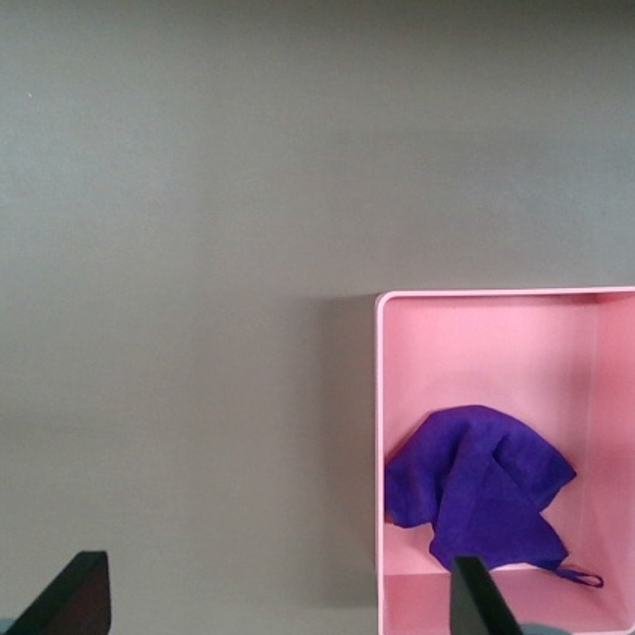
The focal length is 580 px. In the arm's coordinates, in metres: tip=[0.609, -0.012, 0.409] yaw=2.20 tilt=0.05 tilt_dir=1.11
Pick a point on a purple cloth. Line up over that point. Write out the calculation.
Purple cloth: pixel (476, 473)
Spot straight below the gripper: (300, 349)
Error right in the picture ~ 0.171 m
Error up in the picture ~ -0.120 m
Picture right, in the arm's axes = (cos(yaw), sin(yaw)) = (cos(2.20), sin(2.20)) = (-0.589, 0.808)
Picture up, in the arm's axes = (-sin(yaw), cos(yaw)) = (-0.808, -0.589)
Move = error right * picture right + error up * picture up = 0.171 * (-0.589, 0.808) + (-0.120) * (-0.808, -0.589) = (-0.004, 0.209) m
Target = tip + move = (0.609, -0.012) + (-0.004, 0.209) = (0.605, 0.197) m
Length of the move = sqrt((-0.004)**2 + 0.209**2) = 0.209 m
Lined up before moving (within 0.02 m)? 0.209 >= 0.02, so no
